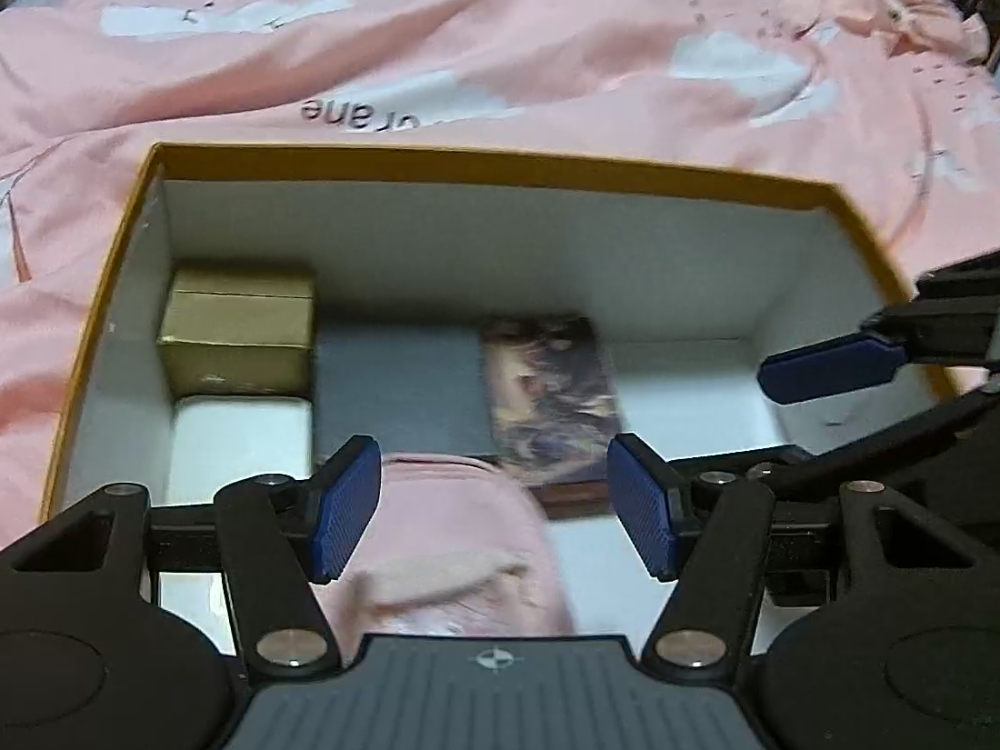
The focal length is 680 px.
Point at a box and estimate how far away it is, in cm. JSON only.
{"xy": [235, 331], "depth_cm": 24.0}
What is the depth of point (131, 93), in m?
0.379
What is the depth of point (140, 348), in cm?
21.0
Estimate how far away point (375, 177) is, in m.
0.248
